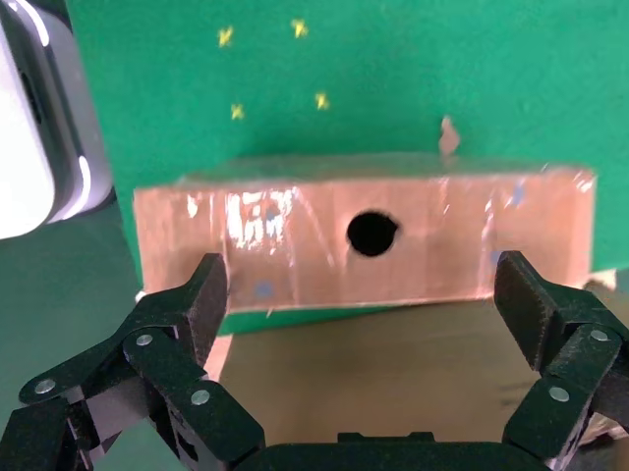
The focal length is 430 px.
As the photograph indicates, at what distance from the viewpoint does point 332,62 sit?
0.389 meters

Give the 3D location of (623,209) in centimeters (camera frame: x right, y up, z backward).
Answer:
(30.1, 2.5, -40.0)

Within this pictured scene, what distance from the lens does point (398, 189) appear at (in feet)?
0.568

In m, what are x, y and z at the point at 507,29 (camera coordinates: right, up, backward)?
(0.172, 0.184, -0.374)

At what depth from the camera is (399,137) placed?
39.9 centimetres

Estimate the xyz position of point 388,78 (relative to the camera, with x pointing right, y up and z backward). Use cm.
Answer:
(6.8, 14.3, -38.9)

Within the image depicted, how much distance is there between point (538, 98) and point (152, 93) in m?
0.355

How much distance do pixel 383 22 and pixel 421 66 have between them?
5.1cm

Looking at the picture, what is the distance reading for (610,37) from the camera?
369 mm

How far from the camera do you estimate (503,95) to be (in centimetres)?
38.5

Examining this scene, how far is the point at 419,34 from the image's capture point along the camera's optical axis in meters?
0.380

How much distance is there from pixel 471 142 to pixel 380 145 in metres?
0.085

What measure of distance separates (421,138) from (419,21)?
4.05 inches

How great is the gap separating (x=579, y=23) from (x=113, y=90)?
0.426 meters

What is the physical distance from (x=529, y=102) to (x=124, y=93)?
0.374 metres

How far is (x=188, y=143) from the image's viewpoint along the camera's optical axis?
16.19 inches

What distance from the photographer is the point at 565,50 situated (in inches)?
14.72

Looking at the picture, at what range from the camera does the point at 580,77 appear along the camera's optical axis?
37.7 cm
